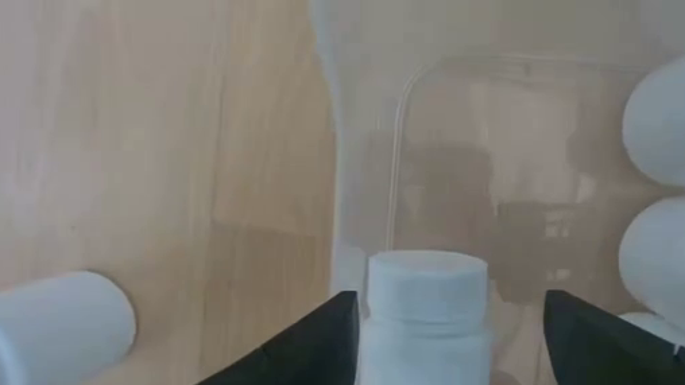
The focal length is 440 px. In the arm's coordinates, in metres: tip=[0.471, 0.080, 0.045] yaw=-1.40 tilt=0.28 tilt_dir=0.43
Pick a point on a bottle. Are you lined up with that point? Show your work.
Bottle: at (425, 331)
Going straight down, the gripper lands at: (444, 306)
Offset right in the image ≈ -0.005 m
Offset up in the image ≈ -0.007 m
Image right, in the arm's axes = (cos(yaw), sin(yaw)) = (cos(-1.40), sin(-1.40)) = (0.170, -0.985)
Image up, in the arm's axes = (-sin(yaw), cos(yaw)) = (0.985, 0.170)
Move = offset right * image right + offset up * image up = -0.005 * (0.170, -0.985) + (-0.007) * (0.985, 0.170) = (-0.008, 0.004) m
New position = tip + move = (0.471, 0.080) + (-0.008, 0.004) = (0.463, 0.084) m
Distance to move = sqrt((-0.008)^2 + 0.004^2) = 0.009 m
Lined up (within 0.02 m)? 0.009 < 0.02, so yes
